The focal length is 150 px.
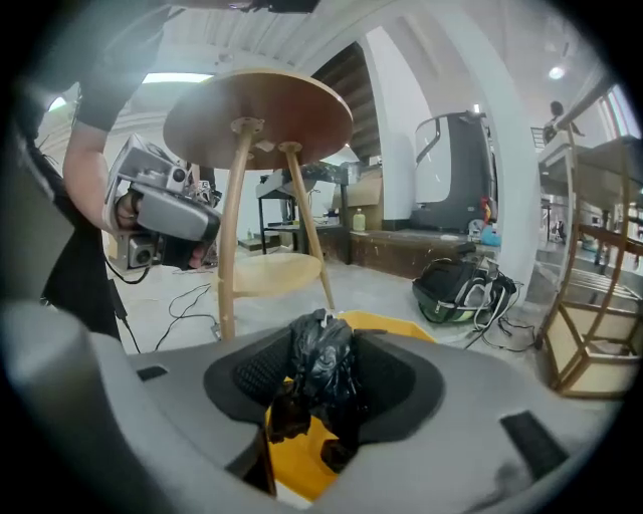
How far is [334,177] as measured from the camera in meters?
1.11

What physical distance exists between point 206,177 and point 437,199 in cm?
220.1

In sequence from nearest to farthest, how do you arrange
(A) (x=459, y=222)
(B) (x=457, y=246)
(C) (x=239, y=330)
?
1. (C) (x=239, y=330)
2. (B) (x=457, y=246)
3. (A) (x=459, y=222)

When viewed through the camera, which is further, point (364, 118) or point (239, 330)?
point (364, 118)

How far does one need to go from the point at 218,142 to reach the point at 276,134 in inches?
7.22

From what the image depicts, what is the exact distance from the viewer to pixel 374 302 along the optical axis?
742 millimetres

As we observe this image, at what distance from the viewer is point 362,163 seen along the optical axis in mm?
2268

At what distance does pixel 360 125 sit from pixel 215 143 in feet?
9.59

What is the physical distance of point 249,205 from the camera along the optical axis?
9.861 feet

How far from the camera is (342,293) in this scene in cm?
86.4

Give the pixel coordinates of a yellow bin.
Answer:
(300, 457)

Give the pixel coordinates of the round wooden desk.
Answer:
(255, 116)

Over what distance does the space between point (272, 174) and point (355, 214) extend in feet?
2.73

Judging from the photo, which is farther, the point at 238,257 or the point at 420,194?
the point at 238,257

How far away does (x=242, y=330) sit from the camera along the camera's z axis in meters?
0.58

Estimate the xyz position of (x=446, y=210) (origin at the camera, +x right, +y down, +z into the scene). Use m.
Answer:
(1.006, -0.351, 0.992)

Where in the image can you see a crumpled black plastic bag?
(319,366)

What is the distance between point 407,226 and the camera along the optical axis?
1353mm

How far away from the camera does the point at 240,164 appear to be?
302 mm

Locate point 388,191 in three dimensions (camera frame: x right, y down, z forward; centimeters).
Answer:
(56.9, -53.1, 117.1)
